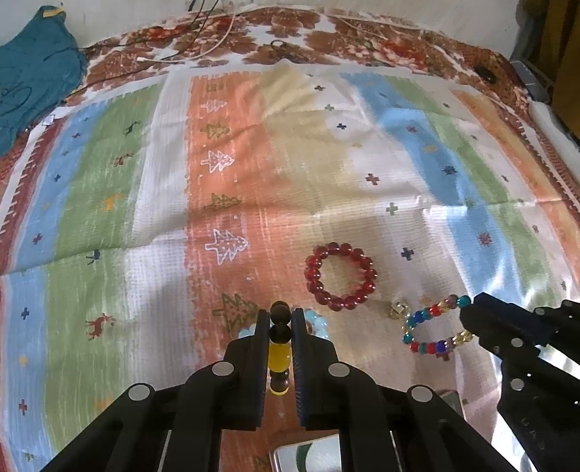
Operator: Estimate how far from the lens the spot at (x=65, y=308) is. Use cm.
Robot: About 20.6cm from the camera.
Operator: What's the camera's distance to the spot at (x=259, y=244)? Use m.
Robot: Approximately 0.274m.
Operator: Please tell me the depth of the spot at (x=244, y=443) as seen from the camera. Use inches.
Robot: It's roughly 6.6in from the lens.
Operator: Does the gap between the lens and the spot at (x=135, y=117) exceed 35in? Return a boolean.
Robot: False
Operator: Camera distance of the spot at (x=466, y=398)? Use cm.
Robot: The camera is 18.7cm from the spot at (x=466, y=398).
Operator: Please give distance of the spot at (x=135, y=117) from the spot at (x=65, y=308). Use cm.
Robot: 33.3cm or so.
